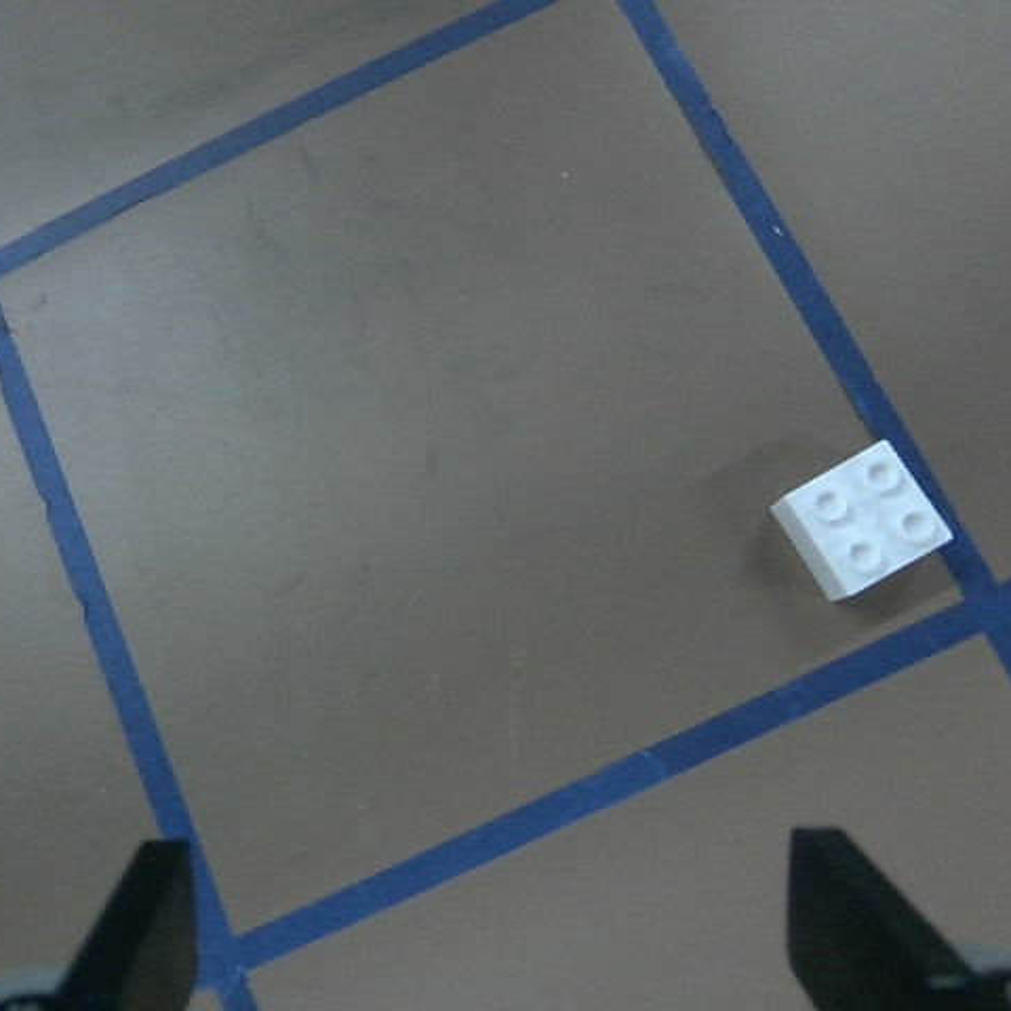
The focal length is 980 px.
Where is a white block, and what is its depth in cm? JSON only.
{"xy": [860, 521], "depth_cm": 26.1}
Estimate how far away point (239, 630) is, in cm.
30.0
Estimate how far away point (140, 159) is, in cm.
33.4
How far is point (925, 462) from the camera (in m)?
0.282
